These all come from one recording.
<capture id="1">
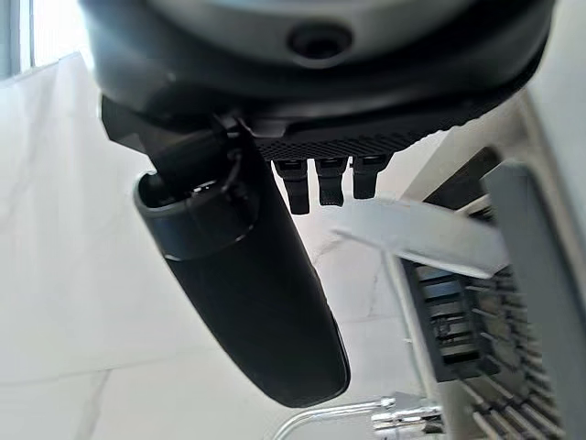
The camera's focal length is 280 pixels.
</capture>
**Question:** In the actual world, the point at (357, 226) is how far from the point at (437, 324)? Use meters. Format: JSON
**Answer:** {"value_m": 0.244}

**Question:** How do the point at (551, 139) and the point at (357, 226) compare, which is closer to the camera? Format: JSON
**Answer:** {"value": "point at (551, 139)"}

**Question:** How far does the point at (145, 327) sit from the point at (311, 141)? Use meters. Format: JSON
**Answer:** {"value_m": 0.670}

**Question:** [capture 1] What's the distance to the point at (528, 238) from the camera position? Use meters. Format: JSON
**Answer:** {"value_m": 0.117}

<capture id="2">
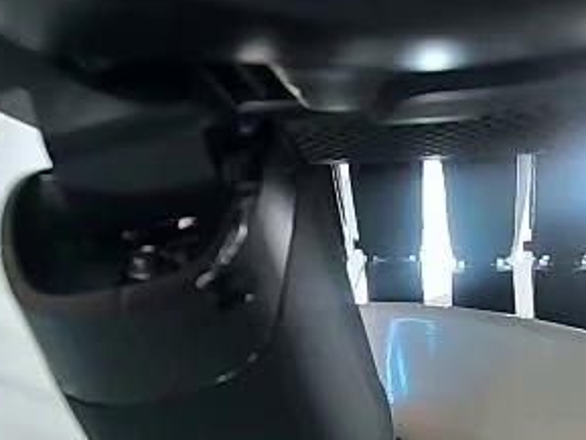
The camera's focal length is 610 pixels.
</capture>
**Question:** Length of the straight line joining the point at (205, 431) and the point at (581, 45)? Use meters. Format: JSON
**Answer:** {"value_m": 0.061}

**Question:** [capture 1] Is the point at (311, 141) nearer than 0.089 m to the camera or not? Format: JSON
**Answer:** {"value": true}

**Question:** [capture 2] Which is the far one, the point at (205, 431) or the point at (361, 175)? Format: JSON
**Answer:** {"value": "point at (361, 175)"}

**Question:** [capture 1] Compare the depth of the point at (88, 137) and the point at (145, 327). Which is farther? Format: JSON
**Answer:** {"value": "point at (88, 137)"}

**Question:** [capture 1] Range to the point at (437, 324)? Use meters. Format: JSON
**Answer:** {"value_m": 0.376}

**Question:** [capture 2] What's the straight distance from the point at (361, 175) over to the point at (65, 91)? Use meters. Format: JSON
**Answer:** {"value_m": 0.066}

